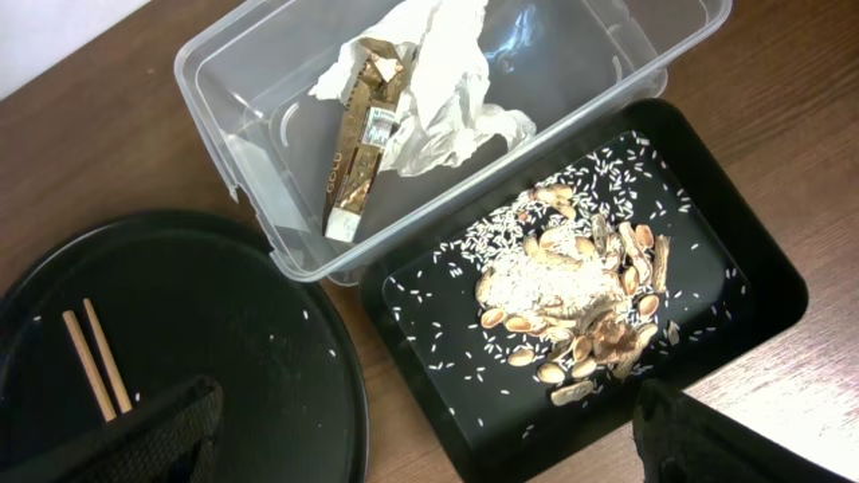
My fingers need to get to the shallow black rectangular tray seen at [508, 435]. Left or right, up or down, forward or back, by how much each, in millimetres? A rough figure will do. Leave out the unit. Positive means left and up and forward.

-63, -207, 173

